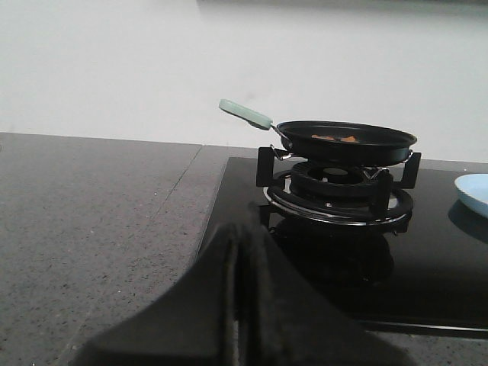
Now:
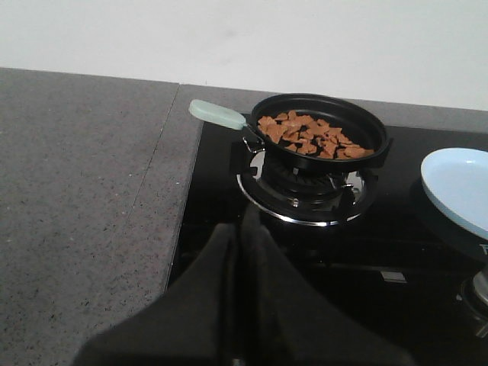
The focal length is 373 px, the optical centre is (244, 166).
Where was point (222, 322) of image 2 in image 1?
on the gripper
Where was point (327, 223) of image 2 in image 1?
[366, 223]
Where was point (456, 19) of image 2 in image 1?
[458, 75]
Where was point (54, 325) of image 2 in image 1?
[66, 292]
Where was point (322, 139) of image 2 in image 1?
hidden
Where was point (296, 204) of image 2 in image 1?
[329, 205]
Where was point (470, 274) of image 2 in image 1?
out of view
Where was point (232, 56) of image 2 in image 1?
hidden
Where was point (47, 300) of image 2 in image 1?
[60, 273]
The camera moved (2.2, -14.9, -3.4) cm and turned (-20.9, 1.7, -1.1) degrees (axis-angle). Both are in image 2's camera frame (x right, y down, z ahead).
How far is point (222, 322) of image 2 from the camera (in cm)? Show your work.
Match in image 1: it moves with the camera, so can't triangulate
Depth ≈ 6.7 cm
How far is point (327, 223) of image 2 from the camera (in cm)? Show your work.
Match in image 1: (366, 223)
Lens distortion: small
With the camera's turn undone = (366, 223) rotated by (20.9, -1.7, 1.1) degrees = (355, 88)
Disparity in y = 88 - 223 = -135 px
Pixels from centre = 88 - 166 = -78 px
Depth = (focal length · move down - pixels from centre · move ahead) / disparity = (373 · (-14.9) - (-78) · (-3.4)) / (-135) = (-5557.7 - 265.2) / (-135) = -5822.9 / (-135) = 43.1 cm
